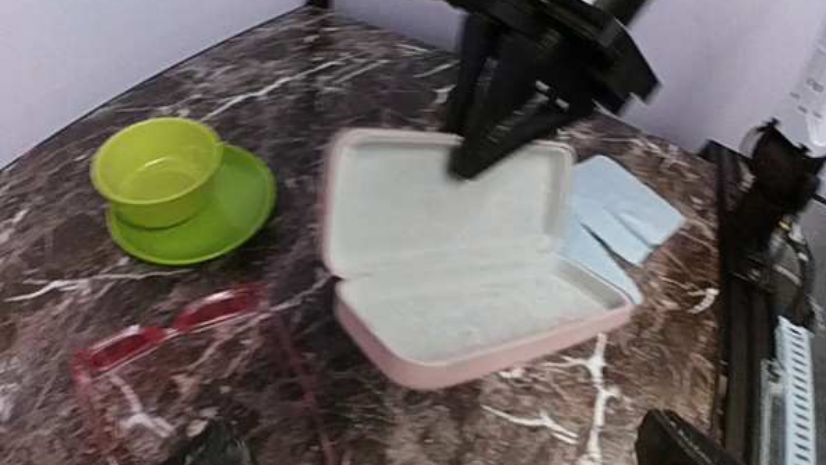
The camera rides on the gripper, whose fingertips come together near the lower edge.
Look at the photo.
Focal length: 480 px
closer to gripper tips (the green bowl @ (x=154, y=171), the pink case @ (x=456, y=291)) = The pink case
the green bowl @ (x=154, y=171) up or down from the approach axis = Down
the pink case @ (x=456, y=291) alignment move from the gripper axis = 0.3 inches to the right, 2.2 inches down
